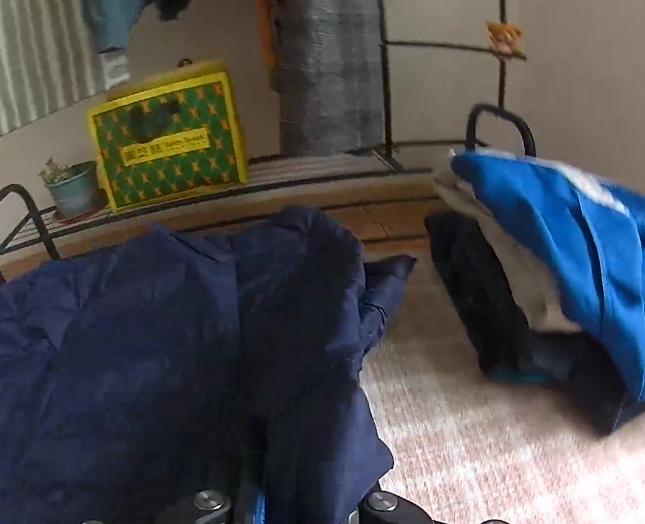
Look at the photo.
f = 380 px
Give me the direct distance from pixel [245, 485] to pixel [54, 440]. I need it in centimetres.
25.2 cm
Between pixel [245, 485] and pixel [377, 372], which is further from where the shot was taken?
pixel [377, 372]
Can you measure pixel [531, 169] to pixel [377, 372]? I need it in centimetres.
25.5 cm
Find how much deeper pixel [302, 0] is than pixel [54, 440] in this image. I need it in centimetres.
34.6 cm
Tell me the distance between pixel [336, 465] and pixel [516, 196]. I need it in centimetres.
25.1 cm
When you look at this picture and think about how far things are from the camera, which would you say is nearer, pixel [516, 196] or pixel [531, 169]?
pixel [516, 196]
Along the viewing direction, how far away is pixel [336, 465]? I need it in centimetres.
7.5 cm
